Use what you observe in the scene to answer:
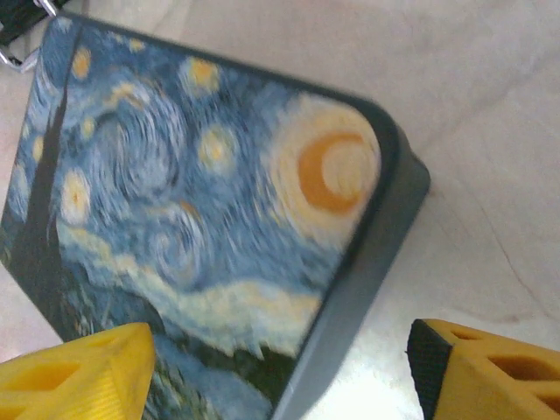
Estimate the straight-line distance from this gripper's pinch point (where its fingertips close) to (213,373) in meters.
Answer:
0.025

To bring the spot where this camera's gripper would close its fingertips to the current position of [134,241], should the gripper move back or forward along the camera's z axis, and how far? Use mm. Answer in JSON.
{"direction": "forward", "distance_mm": 27}

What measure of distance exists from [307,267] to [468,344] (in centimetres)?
3.9

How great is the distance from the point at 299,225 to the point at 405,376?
0.327ft

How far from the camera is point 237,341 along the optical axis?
0.096 metres

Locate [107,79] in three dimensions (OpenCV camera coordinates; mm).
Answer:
(-65, -51, 130)

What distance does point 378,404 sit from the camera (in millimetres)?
149

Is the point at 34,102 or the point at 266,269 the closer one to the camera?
the point at 266,269

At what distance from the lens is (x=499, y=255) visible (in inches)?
5.03

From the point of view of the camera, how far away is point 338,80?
0.163m

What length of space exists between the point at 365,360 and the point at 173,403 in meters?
0.085

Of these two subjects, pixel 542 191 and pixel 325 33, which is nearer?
pixel 542 191

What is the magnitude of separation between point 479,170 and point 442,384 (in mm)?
89

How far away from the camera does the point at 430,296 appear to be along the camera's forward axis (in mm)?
139

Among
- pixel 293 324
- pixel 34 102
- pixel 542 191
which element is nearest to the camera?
pixel 293 324

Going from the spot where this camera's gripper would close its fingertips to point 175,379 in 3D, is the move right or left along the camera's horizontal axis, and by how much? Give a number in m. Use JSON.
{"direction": "left", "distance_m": 0.033}

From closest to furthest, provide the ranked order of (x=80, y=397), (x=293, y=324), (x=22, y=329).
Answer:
(x=80, y=397) < (x=293, y=324) < (x=22, y=329)

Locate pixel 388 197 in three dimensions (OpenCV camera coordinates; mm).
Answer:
(26, -3, 80)

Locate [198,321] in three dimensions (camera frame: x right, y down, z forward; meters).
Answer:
(-0.024, 0.034, 0.104)

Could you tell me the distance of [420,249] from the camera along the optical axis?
5.59 inches

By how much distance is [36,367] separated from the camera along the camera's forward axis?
7.0 cm

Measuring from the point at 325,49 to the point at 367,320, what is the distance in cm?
12.9

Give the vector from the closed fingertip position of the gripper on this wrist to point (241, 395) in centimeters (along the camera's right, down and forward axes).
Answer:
(-1.1, 1.6, 0.2)

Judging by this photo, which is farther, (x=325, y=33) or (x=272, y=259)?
(x=325, y=33)

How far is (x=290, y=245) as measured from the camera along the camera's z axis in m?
0.088

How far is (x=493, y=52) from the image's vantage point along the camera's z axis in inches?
5.13

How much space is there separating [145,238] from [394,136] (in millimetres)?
86
